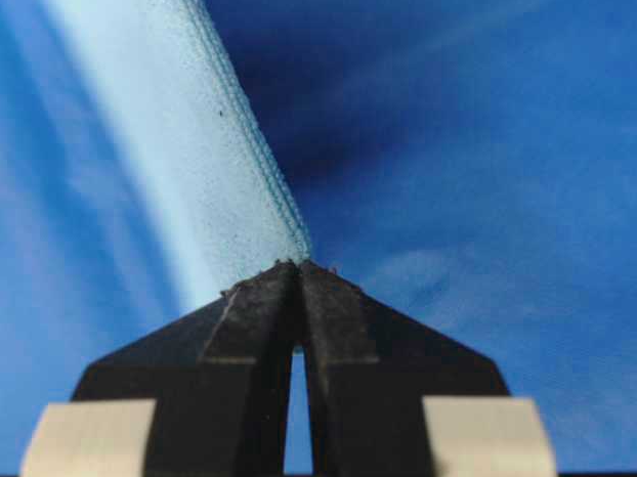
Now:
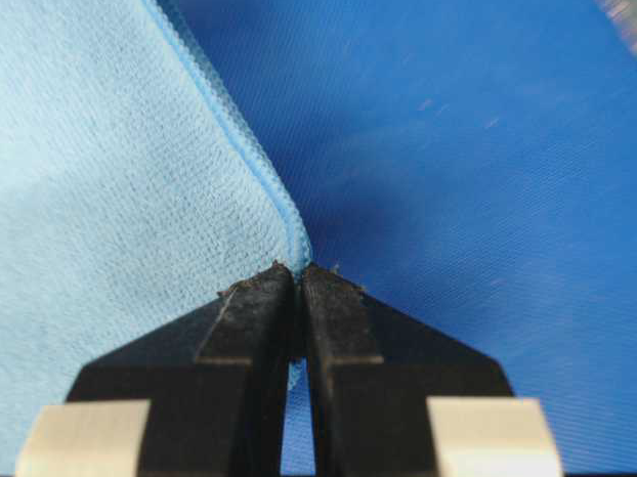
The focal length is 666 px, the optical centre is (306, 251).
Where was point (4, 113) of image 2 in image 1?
out of view
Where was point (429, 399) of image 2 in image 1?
on the gripper
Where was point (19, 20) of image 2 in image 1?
out of view
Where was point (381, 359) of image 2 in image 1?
on the gripper
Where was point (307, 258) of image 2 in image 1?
moved
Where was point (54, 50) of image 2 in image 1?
out of view
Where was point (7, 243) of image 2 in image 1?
out of view
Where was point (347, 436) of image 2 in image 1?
on the gripper
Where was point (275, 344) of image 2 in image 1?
on the gripper
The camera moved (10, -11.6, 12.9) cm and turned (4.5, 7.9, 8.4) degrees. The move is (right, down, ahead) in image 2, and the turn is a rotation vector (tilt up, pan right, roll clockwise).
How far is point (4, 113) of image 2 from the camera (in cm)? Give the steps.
Match in image 1: out of view, so can't triangulate
Depth by eye ≈ 17.7 cm
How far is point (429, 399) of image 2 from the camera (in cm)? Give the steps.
Match in image 1: it moves with the camera, so can't triangulate
Depth by eye ≈ 7.9 cm
